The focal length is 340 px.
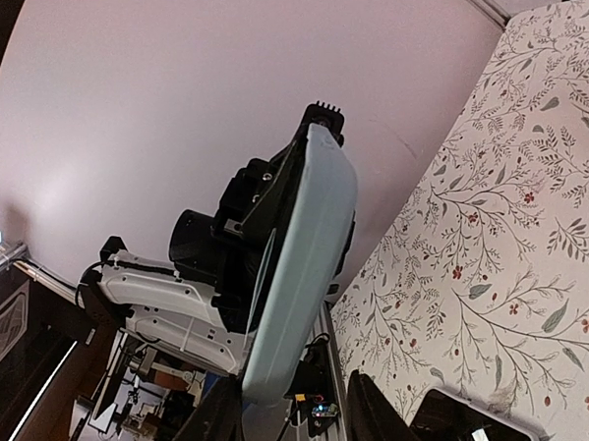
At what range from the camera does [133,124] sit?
58.7 centimetres

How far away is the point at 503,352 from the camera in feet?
0.843

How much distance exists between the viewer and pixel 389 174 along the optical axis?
0.644m

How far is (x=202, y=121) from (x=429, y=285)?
47.8 centimetres

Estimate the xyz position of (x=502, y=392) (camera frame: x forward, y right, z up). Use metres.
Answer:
(0.233, 0.187, -0.153)

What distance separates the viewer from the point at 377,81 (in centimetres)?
57.9

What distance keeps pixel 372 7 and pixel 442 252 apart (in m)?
0.455

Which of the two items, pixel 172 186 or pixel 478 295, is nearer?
pixel 478 295

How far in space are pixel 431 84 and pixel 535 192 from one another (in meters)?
0.363

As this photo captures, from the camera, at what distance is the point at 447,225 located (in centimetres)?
43.9

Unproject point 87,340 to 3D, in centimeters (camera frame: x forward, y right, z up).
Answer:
(79.4, -59.3, -34.5)

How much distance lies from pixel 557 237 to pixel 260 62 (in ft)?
1.745

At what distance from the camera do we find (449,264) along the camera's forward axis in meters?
0.399

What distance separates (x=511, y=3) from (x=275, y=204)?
63.4cm

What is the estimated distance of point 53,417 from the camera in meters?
3.298

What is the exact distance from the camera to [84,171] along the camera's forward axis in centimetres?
61.5

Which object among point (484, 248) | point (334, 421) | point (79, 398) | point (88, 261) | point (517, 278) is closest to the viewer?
point (517, 278)

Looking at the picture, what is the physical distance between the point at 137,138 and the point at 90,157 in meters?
0.119

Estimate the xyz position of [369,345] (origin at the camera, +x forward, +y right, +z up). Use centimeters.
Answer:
(47.6, 11.3, -18.8)

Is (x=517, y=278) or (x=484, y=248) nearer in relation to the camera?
(x=517, y=278)

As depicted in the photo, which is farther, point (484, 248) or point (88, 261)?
point (88, 261)

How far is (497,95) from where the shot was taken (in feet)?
1.443

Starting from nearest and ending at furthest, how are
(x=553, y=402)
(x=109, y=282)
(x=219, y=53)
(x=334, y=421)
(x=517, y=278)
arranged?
(x=553, y=402) < (x=517, y=278) < (x=109, y=282) < (x=334, y=421) < (x=219, y=53)
